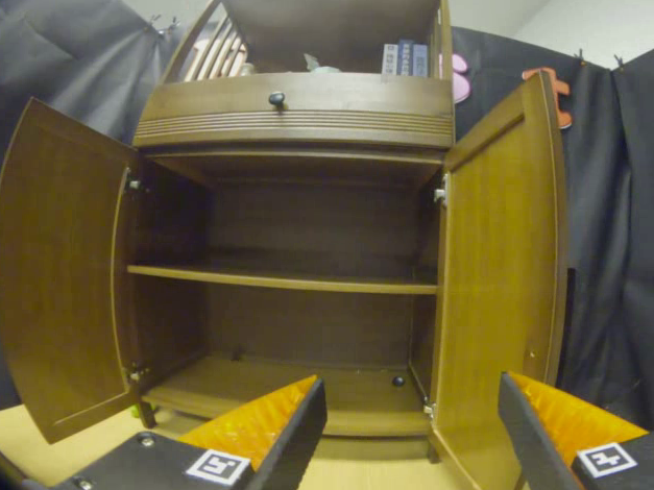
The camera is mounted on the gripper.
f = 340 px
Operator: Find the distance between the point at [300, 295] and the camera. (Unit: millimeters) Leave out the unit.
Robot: 885
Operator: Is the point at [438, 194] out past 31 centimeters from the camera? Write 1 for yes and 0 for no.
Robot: 1
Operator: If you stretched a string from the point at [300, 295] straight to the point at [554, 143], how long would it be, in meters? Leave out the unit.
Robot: 0.764
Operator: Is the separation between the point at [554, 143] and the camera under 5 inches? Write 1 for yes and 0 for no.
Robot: 0
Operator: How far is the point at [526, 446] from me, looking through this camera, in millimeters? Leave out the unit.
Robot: 87
